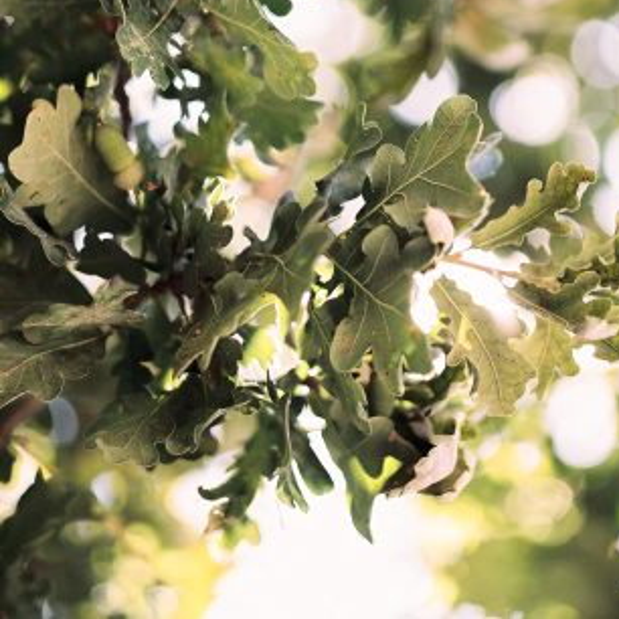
Need to know how long the small green acorn at (x=118, y=158) is before moving on. (Unit: millimeters) Leave out the unit.
26
Ignore everything else; how wide is the small green acorn at (x=118, y=158) in millimeters? Leave out the unit.
12
Find the depth of the green oak leaf at (x=379, y=306). (Unit: millimeters) Leave out the unit.
773
